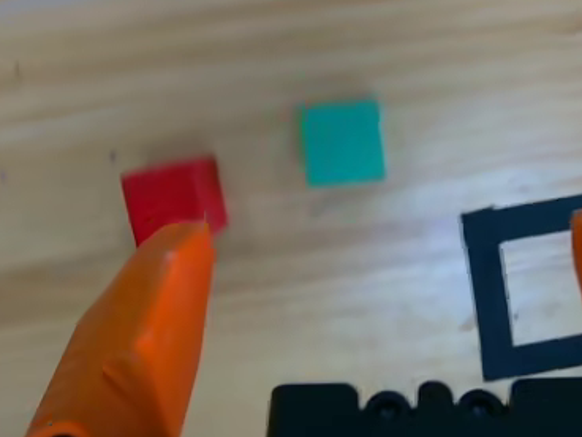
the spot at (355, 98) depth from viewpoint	33.9cm.
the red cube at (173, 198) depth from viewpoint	31.9cm.
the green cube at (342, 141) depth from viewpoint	30.5cm.
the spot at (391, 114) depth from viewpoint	33.8cm.
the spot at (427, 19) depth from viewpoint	32.6cm.
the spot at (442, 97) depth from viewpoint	33.3cm.
